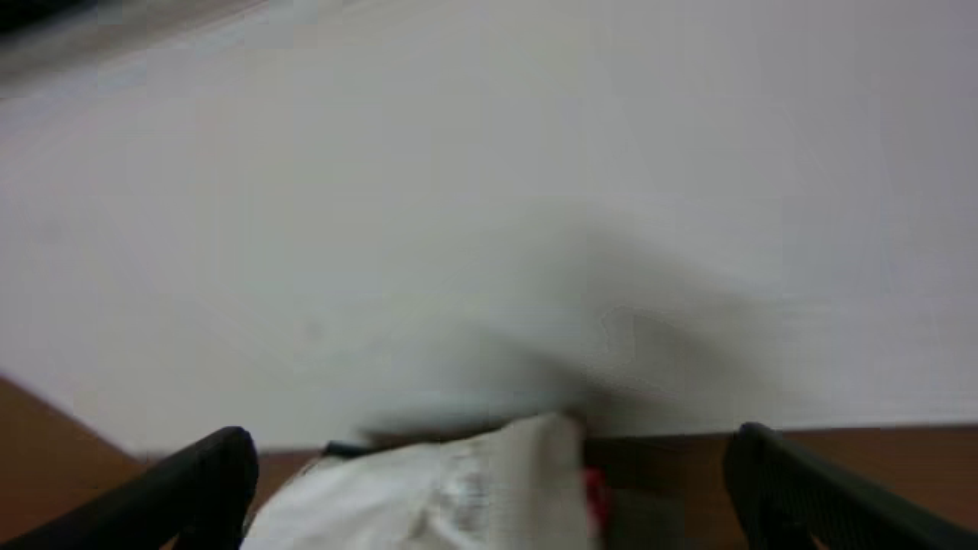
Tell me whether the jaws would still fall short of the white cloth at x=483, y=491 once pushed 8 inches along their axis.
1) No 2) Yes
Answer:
1
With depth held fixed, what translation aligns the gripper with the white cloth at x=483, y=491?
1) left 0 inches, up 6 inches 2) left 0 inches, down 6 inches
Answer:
2
